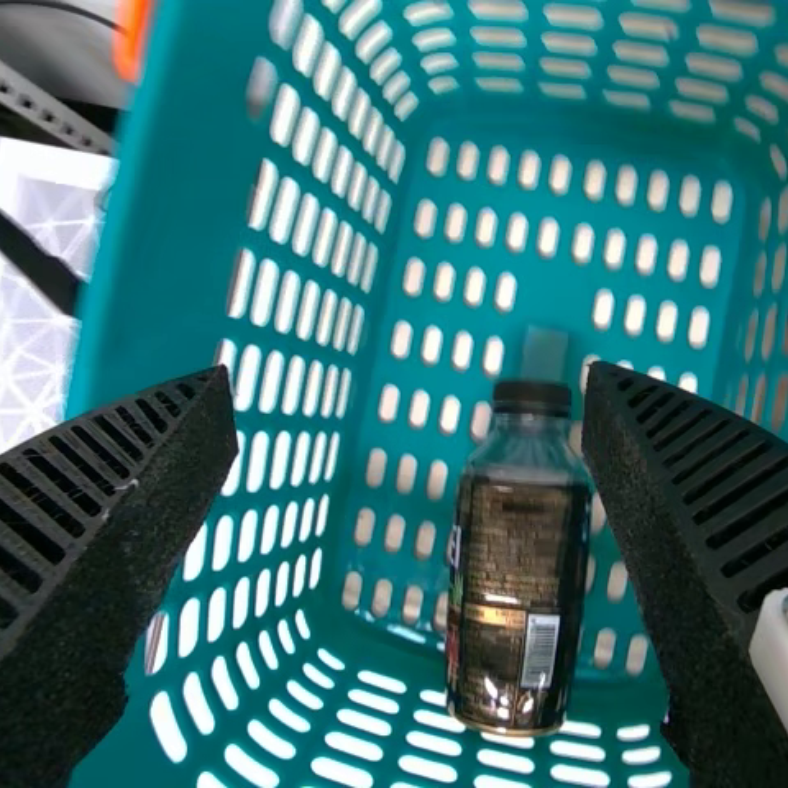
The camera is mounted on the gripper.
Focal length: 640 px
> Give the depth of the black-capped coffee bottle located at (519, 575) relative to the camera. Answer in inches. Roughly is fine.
Around 12 inches.
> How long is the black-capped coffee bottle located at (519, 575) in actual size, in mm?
Around 166 millimeters.
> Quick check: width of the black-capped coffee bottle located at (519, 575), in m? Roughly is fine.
Around 0.07 meters.
